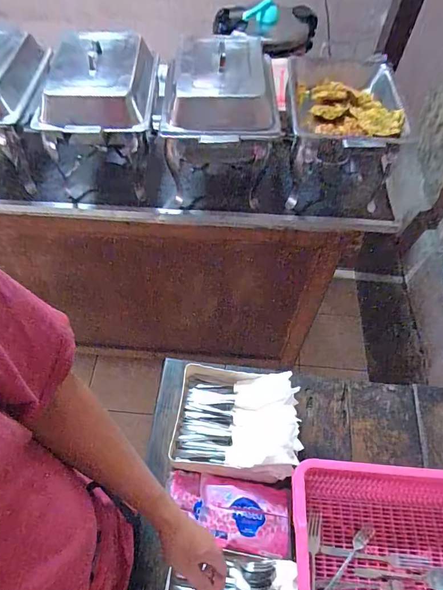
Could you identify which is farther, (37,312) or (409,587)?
(409,587)

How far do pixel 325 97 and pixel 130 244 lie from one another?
59.3cm

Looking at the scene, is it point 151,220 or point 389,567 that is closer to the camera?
point 389,567

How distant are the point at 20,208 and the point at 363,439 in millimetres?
1015

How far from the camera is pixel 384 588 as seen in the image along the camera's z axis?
53.6cm

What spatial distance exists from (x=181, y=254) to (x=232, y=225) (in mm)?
168

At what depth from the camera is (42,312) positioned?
1.187 ft

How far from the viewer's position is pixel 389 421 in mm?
757

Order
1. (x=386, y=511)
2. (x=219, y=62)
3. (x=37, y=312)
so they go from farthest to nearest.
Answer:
(x=219, y=62) > (x=386, y=511) > (x=37, y=312)

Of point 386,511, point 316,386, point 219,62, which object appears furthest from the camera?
point 219,62

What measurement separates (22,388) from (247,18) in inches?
77.05

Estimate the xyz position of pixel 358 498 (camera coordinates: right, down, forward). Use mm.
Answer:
(246, 376, 627)

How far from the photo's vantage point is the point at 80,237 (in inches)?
42.34

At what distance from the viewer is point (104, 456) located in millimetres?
407

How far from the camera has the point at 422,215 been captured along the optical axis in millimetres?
2020

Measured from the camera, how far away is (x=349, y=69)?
1194 mm

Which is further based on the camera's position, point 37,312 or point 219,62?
point 219,62

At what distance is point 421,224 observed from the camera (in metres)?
2.001

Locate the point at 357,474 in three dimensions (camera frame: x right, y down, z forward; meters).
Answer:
(0.222, 0.305, 0.582)

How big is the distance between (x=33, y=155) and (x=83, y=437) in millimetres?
787

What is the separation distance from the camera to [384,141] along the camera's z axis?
0.875 meters

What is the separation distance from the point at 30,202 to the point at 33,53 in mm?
309

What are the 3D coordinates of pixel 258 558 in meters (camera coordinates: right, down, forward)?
(0.060, 0.432, 0.527)
